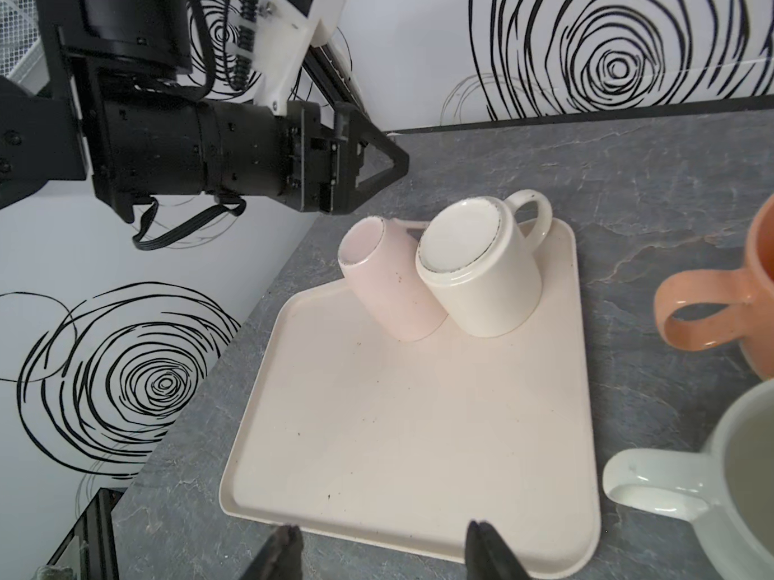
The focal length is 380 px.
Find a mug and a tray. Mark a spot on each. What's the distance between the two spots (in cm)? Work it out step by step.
Mug: pixel (479, 269), depth ~ 26.9 cm
Tray: pixel (392, 439), depth ~ 33.8 cm
Offset in the image plane ~ 14.6 cm
Depth offset = 33.8 - 26.9 = 6.9 cm
Total distance = sqrt(offset in the image plane**2 + depth offset**2) = sqrt(14.6**2 + 6.9**2) = 16.1 cm
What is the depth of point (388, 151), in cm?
28.9
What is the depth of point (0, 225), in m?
0.464
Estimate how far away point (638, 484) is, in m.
0.172
